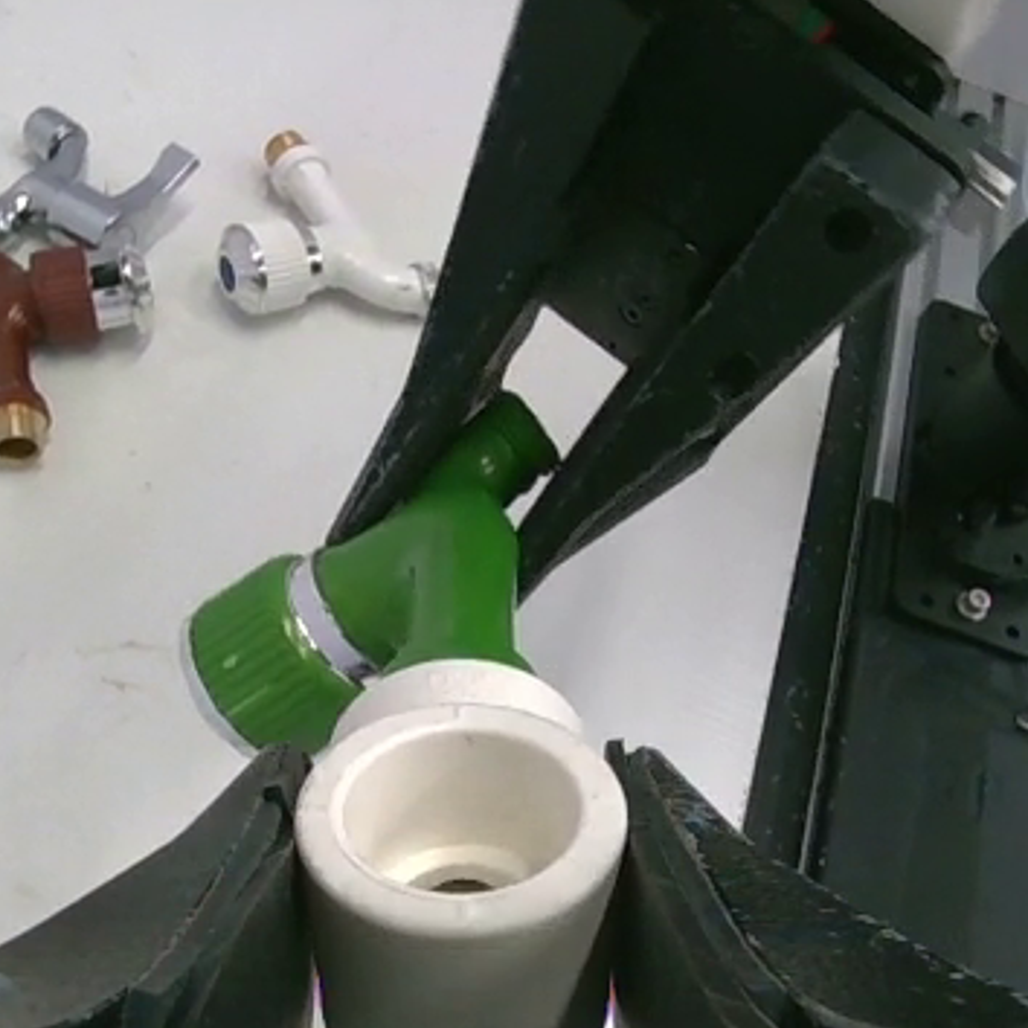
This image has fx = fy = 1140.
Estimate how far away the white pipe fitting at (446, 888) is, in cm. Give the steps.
Actual size ≈ 3.1 cm
Edge pixels: (309, 888), (611, 888)
Size in pixels = 611 - 309 = 302 px
Distance from the camera = focal length × actual size / size in pixels = 1140 × 3.1 / 302 = 11.7 cm
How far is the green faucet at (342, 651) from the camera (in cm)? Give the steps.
Actual size ≈ 6.7 cm
Edge pixels: (230, 731), (512, 531)
Size in pixels = √((512 - 230)² + (731 - 531)²) = 346 px
Distance from the camera = focal length × actual size / size in pixels = 1140 × 6.7 / 346 = 22.1 cm
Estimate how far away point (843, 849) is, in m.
0.43
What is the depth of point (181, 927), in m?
0.09
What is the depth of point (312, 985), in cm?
12.4
